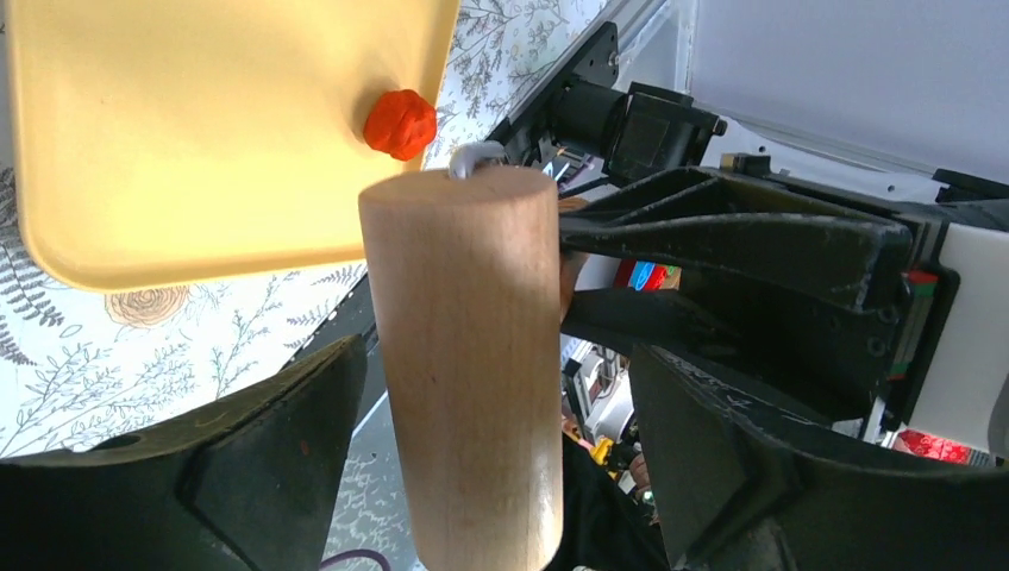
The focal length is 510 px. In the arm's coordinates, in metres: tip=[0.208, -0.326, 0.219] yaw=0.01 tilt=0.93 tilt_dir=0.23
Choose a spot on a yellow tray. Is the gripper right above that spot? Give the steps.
Yellow tray: pixel (198, 165)
Going straight down, the gripper lands at: (164, 164)
Offset right in the image: about 0.015 m
Offset up in the image: about -0.006 m
Image right, in the arm's axes = (cos(yaw), sin(yaw)) = (cos(0.01), sin(0.01)) = (1.000, 0.010)
Image up, in the arm's axes = (-sin(yaw), cos(yaw)) = (-0.010, 1.000)
Move = offset right * image right + offset up * image up = 0.015 * (1.000, 0.010) + (-0.006) * (-0.010, 1.000) = (0.015, -0.006) m
New position = tip + move = (0.208, -0.326) + (0.015, -0.006) = (0.223, -0.332) m
Distance to move = sqrt(0.015^2 + (-0.006)^2) = 0.016 m
Lined up (within 0.02 m)? 0.016 < 0.02, so yes
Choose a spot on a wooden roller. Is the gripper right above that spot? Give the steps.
Wooden roller: pixel (461, 234)
Going straight down, the gripper lands at: (164, 164)
Offset right in the image: about -0.024 m (measured parallel to the ground, though from here the point appears right of the landing spot)
Offset up in the image: about 0.059 m (measured parallel to the ground, though from here the point appears below the landing spot)
Image right, in the arm's axes = (cos(yaw), sin(yaw)) = (cos(0.01), sin(0.01)) = (1.000, 0.010)
Image up, in the arm's axes = (-sin(yaw), cos(yaw)) = (-0.010, 1.000)
Move = offset right * image right + offset up * image up = -0.024 * (1.000, 0.010) + 0.059 * (-0.010, 1.000) = (-0.025, 0.059) m
New position = tip + move = (0.208, -0.326) + (-0.025, 0.059) = (0.183, -0.267) m
Distance to move = sqrt((-0.025)^2 + 0.059^2) = 0.064 m
Lined up (within 0.02 m)? 0.064 >= 0.02, so no
